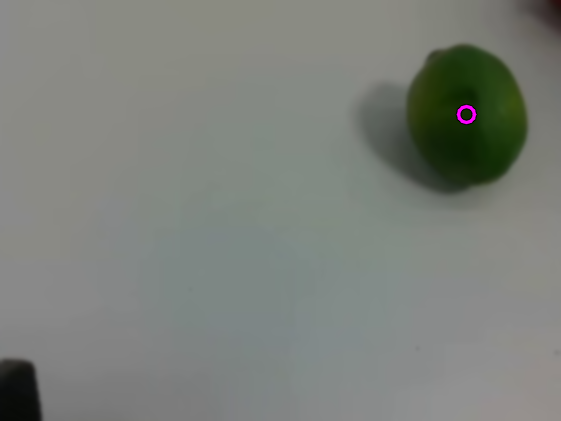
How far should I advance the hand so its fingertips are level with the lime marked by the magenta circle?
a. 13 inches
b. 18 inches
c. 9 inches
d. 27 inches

c

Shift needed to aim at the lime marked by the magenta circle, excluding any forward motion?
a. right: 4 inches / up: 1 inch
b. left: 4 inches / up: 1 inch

a

